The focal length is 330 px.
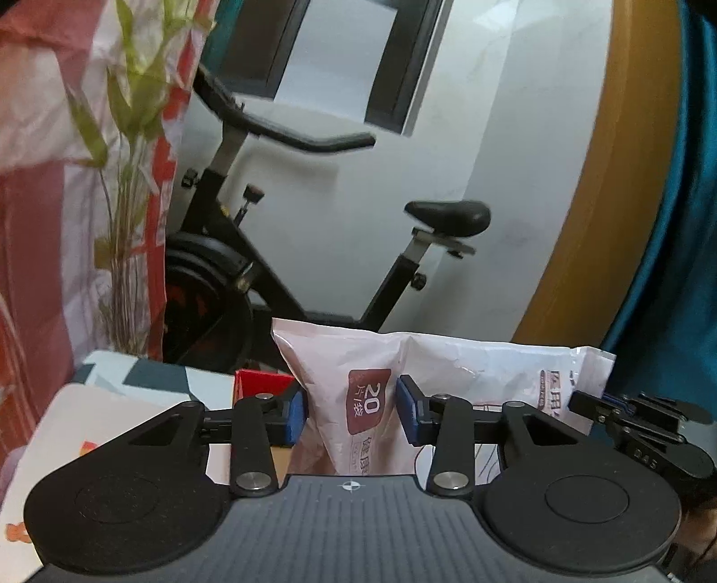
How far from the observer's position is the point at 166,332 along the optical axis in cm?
88.4

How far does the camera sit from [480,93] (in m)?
0.989

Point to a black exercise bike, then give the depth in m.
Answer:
(263, 275), 0.892 m

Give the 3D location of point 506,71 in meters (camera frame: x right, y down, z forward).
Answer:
(0.562, -0.844, 0.918)

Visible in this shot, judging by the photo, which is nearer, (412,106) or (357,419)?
(357,419)

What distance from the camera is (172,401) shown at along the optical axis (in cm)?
41.6

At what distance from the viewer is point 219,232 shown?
817 millimetres

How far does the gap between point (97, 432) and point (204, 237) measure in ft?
1.990

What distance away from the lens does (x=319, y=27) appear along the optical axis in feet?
3.084

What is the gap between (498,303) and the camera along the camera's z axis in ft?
2.902

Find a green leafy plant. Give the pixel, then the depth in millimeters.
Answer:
(126, 134), 386 millimeters

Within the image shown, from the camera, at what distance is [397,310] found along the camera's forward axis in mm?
1332

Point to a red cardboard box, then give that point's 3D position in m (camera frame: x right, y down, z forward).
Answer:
(264, 383), at (-0.094, 0.086, 0.342)

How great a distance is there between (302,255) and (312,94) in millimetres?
602

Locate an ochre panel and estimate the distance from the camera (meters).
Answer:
(618,202), 0.581 meters

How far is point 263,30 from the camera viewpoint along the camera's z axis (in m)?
0.926

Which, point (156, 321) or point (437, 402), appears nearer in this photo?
point (437, 402)

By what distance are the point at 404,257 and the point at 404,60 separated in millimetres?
815

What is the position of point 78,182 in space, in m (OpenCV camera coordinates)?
(-0.358, -0.156, 0.306)

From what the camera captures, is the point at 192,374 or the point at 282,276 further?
the point at 282,276

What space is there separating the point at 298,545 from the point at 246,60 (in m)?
1.385
